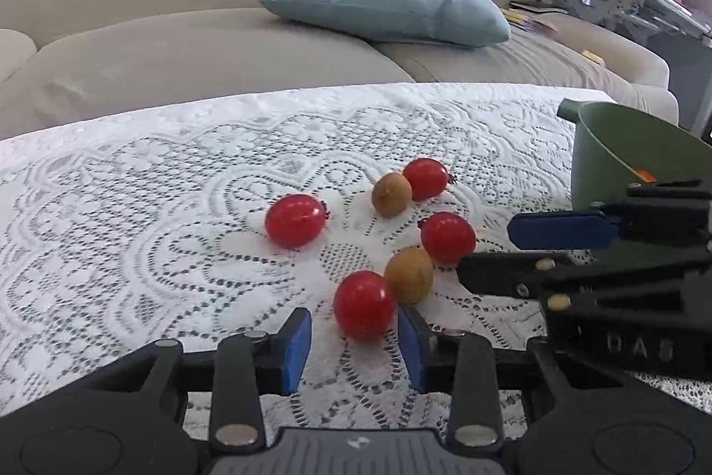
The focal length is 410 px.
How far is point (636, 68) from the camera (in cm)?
94.0
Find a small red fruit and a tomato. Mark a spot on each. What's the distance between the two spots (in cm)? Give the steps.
Small red fruit: pixel (429, 176), depth ≈ 27.3 cm
Tomato: pixel (362, 297), depth ≈ 17.6 cm
Offset in the image plane ≈ 7.9 cm
Depth offset = 27.3 - 17.6 = 9.7 cm
Total distance = sqrt(offset in the image plane^2 + depth offset^2) = sqrt(7.9^2 + 9.7^2) = 12.5 cm
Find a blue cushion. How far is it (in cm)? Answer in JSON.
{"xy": [372, 4], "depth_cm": 63.9}
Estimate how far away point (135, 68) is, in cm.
47.6
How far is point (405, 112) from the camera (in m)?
0.416
